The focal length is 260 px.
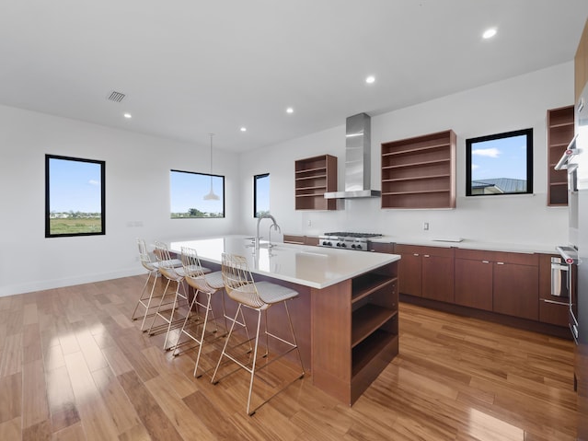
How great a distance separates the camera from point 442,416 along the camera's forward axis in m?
1.69

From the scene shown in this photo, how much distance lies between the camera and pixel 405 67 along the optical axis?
122 inches

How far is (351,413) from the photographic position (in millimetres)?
1706

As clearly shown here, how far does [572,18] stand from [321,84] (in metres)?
2.43

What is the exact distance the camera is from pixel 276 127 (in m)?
5.23

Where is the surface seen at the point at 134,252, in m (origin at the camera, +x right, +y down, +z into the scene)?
(-3.35, 0.68, 5.44)

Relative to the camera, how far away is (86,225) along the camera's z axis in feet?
16.2

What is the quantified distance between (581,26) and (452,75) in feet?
3.58

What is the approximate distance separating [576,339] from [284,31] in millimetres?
3268

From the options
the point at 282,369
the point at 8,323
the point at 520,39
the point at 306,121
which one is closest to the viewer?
the point at 282,369

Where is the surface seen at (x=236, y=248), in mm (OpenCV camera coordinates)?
(-665, 321, 3019)

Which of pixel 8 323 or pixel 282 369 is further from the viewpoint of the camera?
pixel 8 323

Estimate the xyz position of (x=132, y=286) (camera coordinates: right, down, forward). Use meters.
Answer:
(-2.89, 1.18, 4.62)

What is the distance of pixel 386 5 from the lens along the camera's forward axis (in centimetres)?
217

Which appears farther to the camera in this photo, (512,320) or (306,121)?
(306,121)

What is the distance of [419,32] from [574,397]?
324 cm

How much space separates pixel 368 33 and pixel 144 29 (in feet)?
6.98

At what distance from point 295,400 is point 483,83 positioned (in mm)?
4347

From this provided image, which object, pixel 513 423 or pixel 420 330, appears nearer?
pixel 513 423

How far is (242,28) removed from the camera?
2441mm

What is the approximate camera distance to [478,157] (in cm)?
366

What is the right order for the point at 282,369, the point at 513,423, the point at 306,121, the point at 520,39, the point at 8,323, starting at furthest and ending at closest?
the point at 306,121, the point at 8,323, the point at 520,39, the point at 282,369, the point at 513,423

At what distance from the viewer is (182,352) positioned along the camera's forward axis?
246 cm
